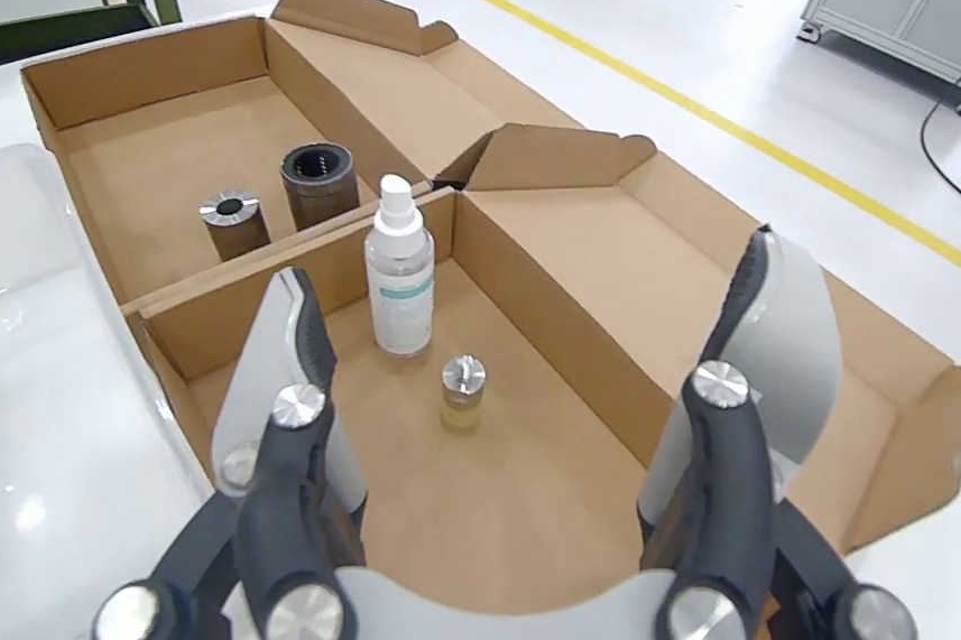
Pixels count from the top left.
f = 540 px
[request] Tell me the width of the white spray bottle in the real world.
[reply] about 3.9 cm
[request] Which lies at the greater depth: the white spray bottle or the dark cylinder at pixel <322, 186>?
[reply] the dark cylinder
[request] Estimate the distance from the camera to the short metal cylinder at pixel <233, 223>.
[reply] about 37.0 cm
